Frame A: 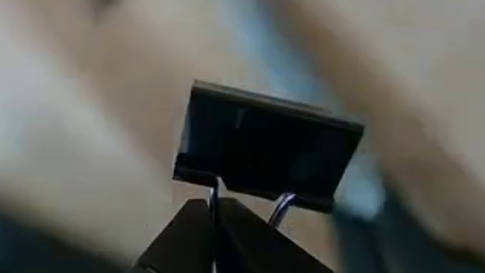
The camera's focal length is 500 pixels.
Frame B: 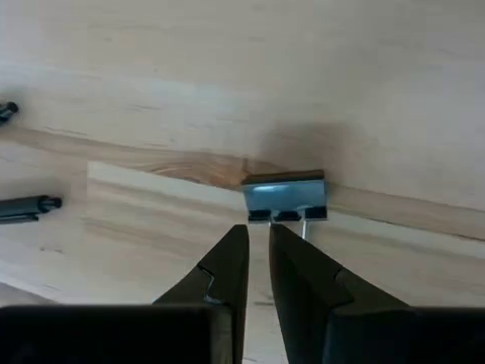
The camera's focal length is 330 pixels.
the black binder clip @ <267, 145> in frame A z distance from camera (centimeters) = 11.9
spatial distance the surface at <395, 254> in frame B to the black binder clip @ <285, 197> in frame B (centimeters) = 5.3
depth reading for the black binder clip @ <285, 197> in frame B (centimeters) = 13.2
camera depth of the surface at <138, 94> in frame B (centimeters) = 15.5
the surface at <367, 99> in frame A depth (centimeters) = 17.1
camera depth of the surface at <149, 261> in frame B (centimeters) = 16.9
